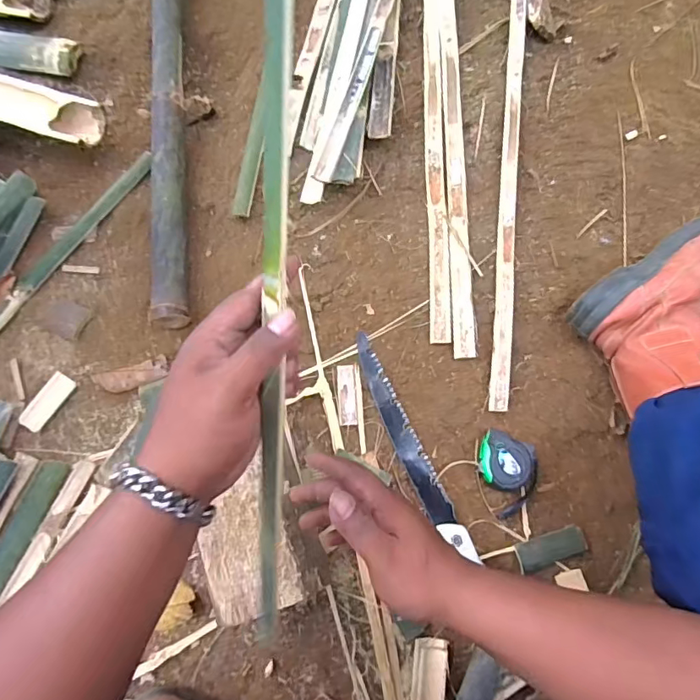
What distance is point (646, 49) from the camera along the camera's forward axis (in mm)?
858

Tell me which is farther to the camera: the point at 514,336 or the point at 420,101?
the point at 420,101

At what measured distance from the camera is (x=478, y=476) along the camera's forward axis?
664 mm

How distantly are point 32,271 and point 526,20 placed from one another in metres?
0.941

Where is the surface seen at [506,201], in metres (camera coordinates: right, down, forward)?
(0.254, -0.239, 0.755)

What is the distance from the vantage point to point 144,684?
65.3cm

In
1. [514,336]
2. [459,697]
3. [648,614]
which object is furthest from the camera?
[514,336]

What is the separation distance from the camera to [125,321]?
2.576ft

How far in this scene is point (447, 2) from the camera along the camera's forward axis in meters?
0.878

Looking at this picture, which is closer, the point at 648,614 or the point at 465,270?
the point at 648,614

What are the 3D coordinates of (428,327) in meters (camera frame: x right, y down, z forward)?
(0.120, -0.035, 0.725)

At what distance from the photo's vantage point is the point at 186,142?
0.832 m

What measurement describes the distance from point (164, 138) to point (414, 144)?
1.329ft

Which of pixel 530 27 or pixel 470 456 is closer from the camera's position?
pixel 470 456

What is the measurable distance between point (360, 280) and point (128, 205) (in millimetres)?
409

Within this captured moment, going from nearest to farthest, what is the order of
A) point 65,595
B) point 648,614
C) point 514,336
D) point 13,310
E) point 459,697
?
1. point 65,595
2. point 648,614
3. point 459,697
4. point 514,336
5. point 13,310

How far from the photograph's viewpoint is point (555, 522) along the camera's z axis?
0.642 m

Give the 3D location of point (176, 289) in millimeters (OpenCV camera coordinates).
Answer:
(-244, -90, 737)

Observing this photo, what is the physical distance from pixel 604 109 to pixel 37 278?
0.962m

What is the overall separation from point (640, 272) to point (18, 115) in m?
0.956

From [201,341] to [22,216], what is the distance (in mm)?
685

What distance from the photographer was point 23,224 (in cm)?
82.8

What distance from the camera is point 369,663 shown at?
626mm
